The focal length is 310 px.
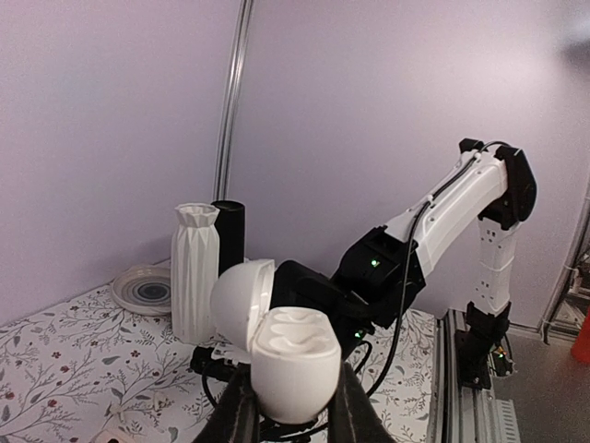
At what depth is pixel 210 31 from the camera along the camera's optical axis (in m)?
0.740

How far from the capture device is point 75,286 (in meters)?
0.551

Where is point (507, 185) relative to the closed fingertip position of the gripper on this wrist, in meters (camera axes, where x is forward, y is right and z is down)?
(0.242, 0.274, -0.092)

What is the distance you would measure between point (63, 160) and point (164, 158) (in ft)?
0.914

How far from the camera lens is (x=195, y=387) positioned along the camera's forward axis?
0.412m

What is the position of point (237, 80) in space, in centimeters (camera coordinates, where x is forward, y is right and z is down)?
(87.4, -16.4, -41.0)

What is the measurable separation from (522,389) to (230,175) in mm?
946

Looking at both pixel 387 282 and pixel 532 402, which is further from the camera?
pixel 532 402

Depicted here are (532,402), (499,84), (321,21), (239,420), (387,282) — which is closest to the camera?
(239,420)

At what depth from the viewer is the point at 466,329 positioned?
654 millimetres

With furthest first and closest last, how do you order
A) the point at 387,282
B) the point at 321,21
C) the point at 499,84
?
1. the point at 321,21
2. the point at 499,84
3. the point at 387,282

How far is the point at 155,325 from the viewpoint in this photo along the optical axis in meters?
0.535

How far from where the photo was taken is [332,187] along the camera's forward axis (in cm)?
82.5

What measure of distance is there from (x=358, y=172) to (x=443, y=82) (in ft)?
1.046

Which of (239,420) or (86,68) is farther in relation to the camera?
(86,68)

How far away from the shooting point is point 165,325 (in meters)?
0.543

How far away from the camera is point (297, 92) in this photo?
816mm

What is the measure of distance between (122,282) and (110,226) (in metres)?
0.128

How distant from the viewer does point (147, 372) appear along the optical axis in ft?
1.365

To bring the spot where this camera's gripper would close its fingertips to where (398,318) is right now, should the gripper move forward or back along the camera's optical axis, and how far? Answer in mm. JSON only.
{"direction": "forward", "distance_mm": 189}

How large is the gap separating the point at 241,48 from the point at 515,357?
1.100 meters

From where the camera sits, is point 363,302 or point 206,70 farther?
point 206,70

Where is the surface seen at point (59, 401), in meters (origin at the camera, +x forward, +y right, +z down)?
(0.303, -0.325, 0.257)

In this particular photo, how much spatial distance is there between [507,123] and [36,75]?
3.209ft

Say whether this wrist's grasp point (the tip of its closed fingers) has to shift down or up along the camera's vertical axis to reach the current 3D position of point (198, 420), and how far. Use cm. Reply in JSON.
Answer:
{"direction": "down", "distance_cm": 22.2}

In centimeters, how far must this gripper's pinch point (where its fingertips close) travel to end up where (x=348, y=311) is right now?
19.8

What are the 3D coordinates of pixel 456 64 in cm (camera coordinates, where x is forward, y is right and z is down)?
(63.1, 40.0, -37.2)
